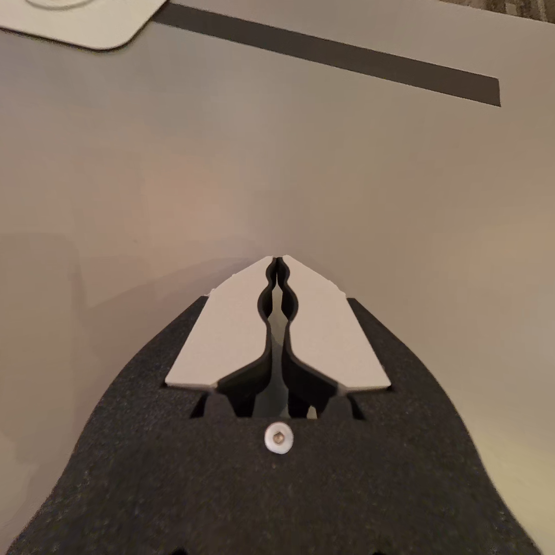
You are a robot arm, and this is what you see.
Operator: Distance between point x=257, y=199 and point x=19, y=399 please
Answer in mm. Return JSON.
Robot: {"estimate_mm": 200}
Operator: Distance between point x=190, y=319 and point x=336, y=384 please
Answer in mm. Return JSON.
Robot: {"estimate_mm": 53}
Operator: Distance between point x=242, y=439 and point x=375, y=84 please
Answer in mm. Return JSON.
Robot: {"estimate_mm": 330}
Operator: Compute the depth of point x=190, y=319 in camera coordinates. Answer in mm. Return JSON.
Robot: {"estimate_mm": 83}
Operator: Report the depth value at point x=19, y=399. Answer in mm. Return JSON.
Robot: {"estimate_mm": 137}
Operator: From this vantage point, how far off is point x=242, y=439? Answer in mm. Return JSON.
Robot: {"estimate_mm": 49}
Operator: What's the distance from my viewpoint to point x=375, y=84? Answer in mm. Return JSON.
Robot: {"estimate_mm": 248}
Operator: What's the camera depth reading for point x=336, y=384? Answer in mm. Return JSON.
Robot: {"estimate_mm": 64}
